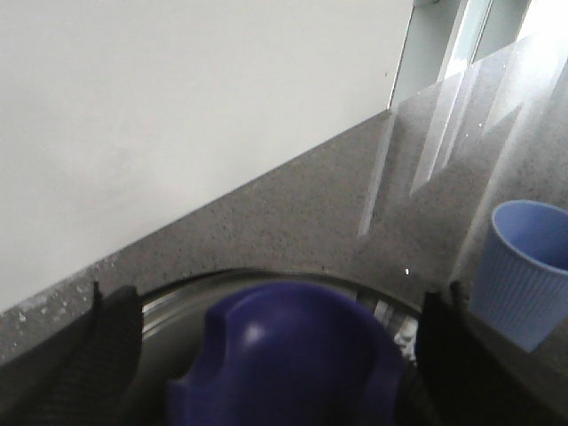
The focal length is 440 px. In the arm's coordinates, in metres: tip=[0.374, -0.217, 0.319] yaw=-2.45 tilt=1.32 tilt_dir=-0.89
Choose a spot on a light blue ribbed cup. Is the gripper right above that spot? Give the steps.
Light blue ribbed cup: at (519, 295)
Spot straight below the gripper: (279, 346)
Error right in the image ≈ 0.173 m
Error up in the image ≈ 0.132 m
Image right, in the arm's axes = (cos(yaw), sin(yaw)) = (cos(-2.45), sin(-2.45)) = (-0.770, -0.638)
Image up, in the arm's axes = (-sin(yaw), cos(yaw)) = (0.638, -0.770)
Move = error right × image right + error up × image up = 0.173 × (-0.770, -0.638) + 0.132 × (0.638, -0.770) = (-0.049, -0.212) m
Goal = tip + move = (0.374, -0.217) + (-0.049, -0.212) = (0.325, -0.429) m
Length of the move = √((-0.049)² + (-0.212)²) = 0.218 m
Lined up (within 0.02 m)? 0.218 ≥ 0.02, so no
